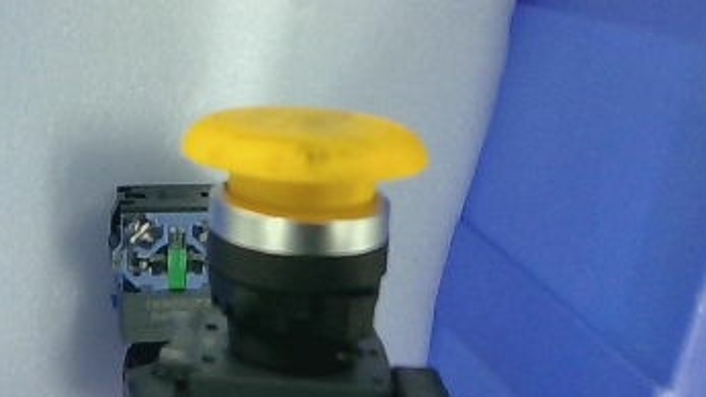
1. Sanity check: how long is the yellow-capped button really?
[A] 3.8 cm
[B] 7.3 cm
[A]
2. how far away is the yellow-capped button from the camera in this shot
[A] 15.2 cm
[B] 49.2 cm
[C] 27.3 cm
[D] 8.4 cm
[A]
